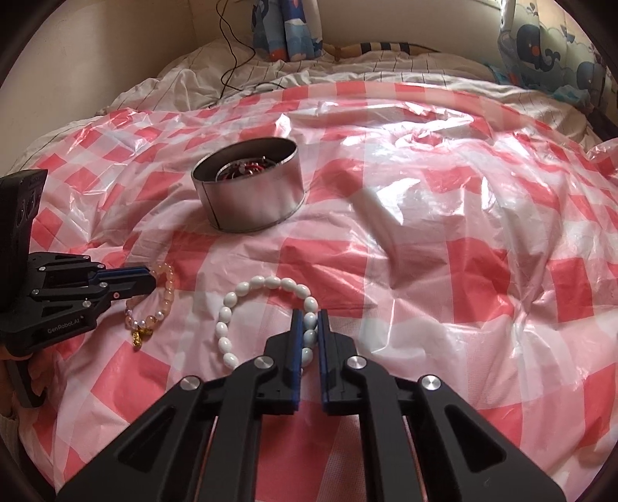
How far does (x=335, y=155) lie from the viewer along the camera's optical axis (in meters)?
0.236

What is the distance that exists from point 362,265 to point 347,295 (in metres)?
0.025

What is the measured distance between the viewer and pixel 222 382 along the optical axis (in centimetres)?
7.1

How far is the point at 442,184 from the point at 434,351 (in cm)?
14.4

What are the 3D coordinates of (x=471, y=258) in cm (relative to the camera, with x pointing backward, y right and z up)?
(-12.7, 10.4, 0.0)

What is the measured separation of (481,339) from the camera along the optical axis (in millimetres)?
100

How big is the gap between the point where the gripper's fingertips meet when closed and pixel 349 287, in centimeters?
3.1

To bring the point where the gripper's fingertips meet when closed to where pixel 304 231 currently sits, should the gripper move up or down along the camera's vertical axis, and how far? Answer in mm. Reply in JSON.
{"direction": "up", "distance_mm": 57}

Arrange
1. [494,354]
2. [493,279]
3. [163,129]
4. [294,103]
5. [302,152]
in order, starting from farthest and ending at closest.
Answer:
[163,129] → [294,103] → [302,152] → [493,279] → [494,354]

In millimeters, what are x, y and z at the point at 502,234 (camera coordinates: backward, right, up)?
(-134, 143, 19)

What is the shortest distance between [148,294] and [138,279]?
0.055 ft

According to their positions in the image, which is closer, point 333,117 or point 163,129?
point 333,117

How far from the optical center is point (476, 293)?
4.61 inches

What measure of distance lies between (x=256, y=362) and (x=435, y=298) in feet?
0.343

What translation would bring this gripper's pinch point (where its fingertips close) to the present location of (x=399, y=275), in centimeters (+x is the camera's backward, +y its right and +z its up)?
(-1.3, 5.5, 2.6)

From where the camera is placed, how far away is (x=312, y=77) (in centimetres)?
53.0

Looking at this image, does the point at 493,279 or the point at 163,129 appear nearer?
the point at 493,279

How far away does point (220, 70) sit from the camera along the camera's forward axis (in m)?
0.549

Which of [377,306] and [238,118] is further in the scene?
[238,118]

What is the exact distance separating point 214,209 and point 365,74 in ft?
2.008

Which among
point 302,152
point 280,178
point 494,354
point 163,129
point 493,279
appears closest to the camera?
point 494,354

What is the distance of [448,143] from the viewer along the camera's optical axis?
25.8 cm

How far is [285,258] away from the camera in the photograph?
0.506 ft

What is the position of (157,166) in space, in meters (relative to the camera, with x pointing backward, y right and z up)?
(-0.291, -0.237, 0.144)

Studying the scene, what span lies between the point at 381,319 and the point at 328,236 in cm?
7.0

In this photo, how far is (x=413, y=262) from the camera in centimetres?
14.2

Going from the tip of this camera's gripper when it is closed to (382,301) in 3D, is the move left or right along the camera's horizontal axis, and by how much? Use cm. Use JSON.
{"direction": "right", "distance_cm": 4.1}
